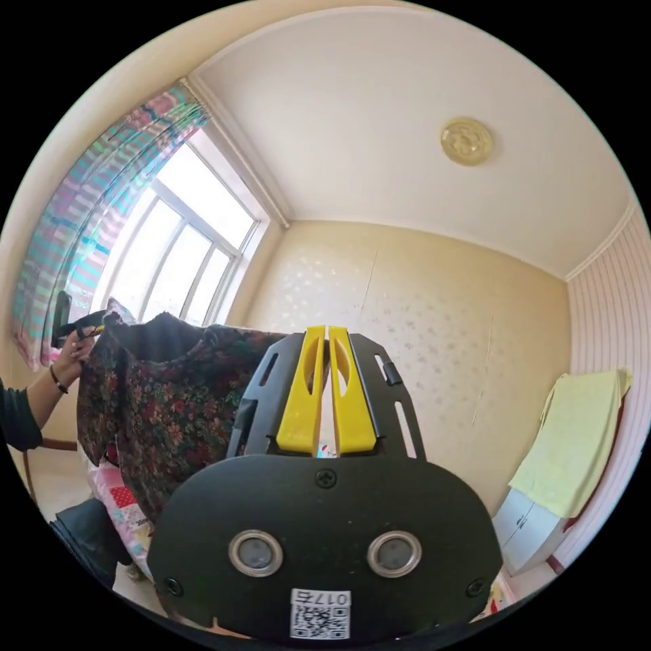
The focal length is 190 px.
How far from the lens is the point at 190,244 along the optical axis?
161.6 centimetres

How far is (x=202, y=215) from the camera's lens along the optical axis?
1.60m

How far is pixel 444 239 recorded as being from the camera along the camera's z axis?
1824 millimetres

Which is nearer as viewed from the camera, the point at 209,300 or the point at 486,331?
the point at 486,331

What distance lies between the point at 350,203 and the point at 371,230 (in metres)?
0.42

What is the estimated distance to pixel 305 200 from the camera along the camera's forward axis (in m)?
2.10

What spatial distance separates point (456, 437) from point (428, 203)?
2.37 metres

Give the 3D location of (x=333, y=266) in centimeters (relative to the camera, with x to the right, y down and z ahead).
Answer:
(10.0, -76.3, 217.4)

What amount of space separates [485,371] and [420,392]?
716 mm

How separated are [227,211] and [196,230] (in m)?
0.49

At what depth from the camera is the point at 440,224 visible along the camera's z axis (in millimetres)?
1716

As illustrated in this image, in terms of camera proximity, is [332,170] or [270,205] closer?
[332,170]

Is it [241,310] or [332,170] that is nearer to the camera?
[332,170]

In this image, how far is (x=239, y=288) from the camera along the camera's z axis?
2.16 meters

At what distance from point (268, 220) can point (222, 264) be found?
2.782 feet

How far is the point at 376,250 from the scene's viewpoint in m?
2.05

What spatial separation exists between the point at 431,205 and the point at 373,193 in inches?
25.00

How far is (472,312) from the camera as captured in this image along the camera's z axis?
5.296 ft

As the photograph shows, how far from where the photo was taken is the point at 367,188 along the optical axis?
1.66m

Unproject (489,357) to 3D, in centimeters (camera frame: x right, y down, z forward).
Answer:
(164.6, 26.3, 148.3)

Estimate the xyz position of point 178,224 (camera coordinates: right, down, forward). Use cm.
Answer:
(-148.2, -107.4, 139.6)
